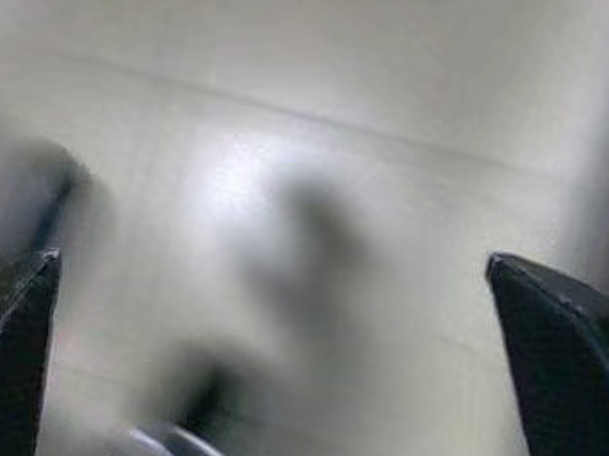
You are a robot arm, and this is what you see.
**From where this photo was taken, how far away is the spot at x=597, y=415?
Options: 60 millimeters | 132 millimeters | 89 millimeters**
89 millimeters

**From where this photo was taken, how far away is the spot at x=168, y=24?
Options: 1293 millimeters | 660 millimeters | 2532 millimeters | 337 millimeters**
660 millimeters

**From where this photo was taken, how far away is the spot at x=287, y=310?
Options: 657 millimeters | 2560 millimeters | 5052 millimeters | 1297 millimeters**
657 millimeters

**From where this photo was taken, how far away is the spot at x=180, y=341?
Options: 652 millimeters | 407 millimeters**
652 millimeters

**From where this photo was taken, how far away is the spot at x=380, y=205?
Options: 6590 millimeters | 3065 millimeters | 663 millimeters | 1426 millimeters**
663 millimeters

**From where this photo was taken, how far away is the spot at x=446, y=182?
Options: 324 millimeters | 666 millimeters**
666 millimeters

